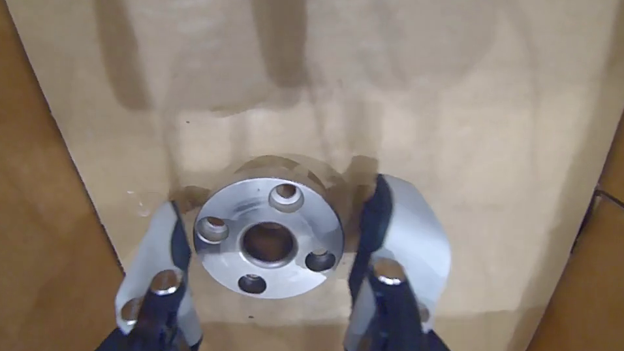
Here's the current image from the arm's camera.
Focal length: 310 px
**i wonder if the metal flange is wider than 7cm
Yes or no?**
No.

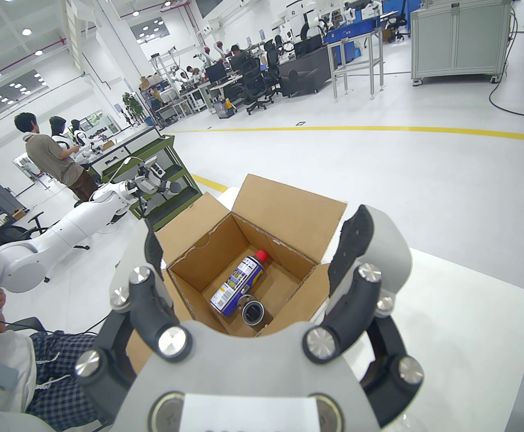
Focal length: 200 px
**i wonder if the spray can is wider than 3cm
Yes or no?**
Yes.

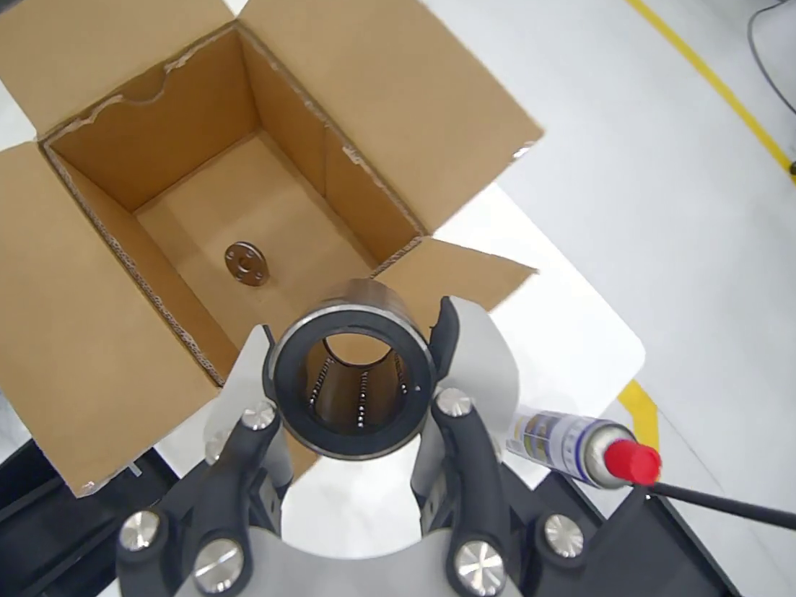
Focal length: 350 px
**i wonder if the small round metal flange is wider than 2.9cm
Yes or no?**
Yes.

